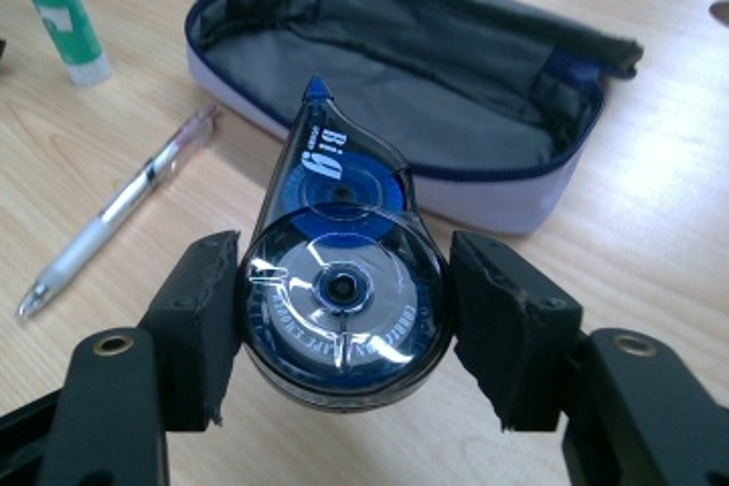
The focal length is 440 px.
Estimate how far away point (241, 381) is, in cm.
17.2
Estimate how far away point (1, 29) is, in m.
0.32
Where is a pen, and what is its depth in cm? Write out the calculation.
Position in the image: (163, 167)
Opposite edges: (18, 313), (216, 112)
Apparent size = sqrt((216 - 18)^2 + (313 - 112)^2) = 282 px
Actual size: about 14.5 cm
Depth = focal length * actual size / apparent size = 440 * 14.5 / 282 = 22.6 cm
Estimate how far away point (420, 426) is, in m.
0.16
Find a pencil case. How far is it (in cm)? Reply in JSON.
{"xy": [472, 77], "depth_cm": 25.6}
